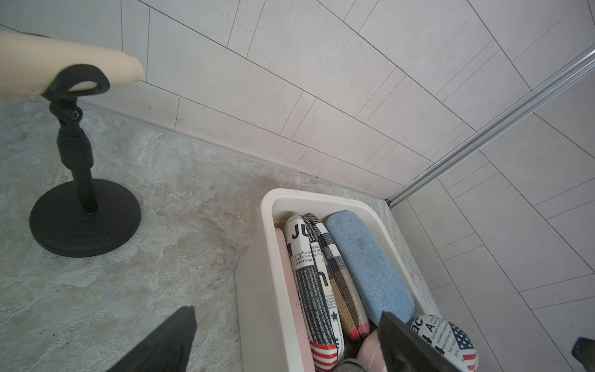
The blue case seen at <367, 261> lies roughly 237 mm from the fingertips.
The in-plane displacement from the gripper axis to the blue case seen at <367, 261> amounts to 113 mm right and 128 mm down.
